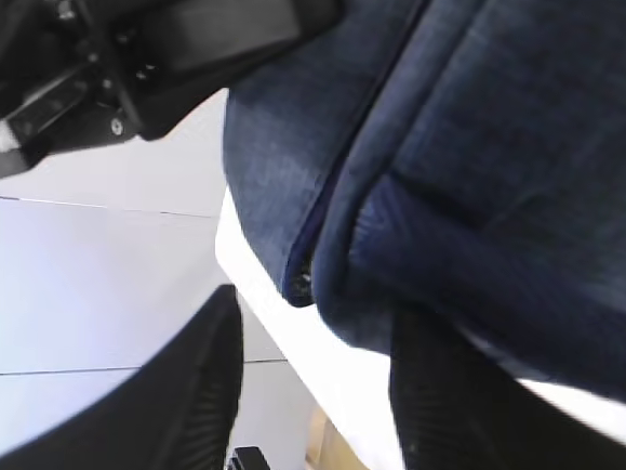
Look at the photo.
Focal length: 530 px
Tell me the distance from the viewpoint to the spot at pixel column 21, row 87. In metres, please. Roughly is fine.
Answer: 0.13 m
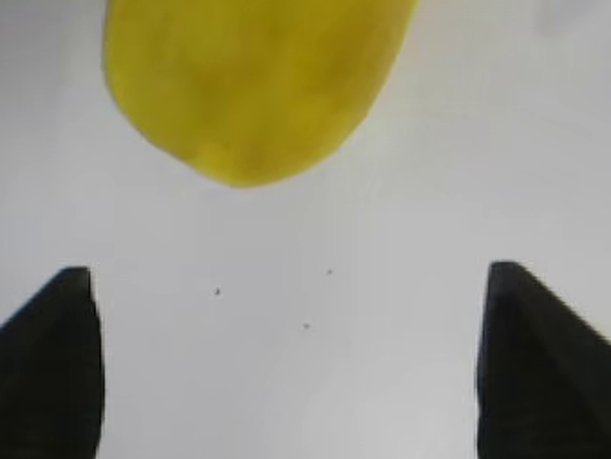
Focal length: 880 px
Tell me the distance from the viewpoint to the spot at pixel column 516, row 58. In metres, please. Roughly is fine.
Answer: 0.18 m
